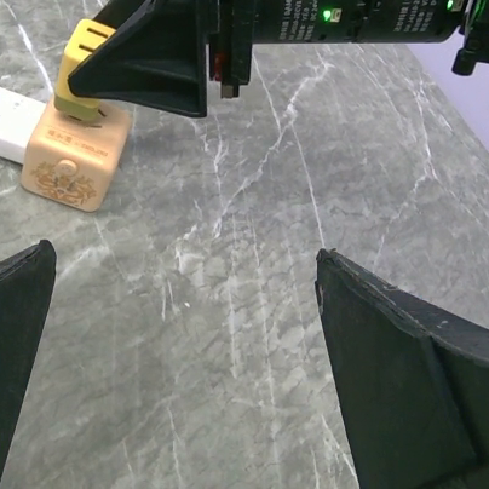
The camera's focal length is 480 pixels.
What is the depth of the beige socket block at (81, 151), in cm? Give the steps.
Actual span ≈ 5.5 cm
Opposite edges: (33, 135), (118, 164)
Apparent span = √((118 - 33)² + (164 - 135)²) = 90 px
Depth = focal length × actual span / apparent span = 480 × 5.5 / 90 = 29.3 cm
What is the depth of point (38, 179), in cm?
31.7
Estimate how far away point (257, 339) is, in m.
0.351
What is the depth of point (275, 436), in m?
0.316
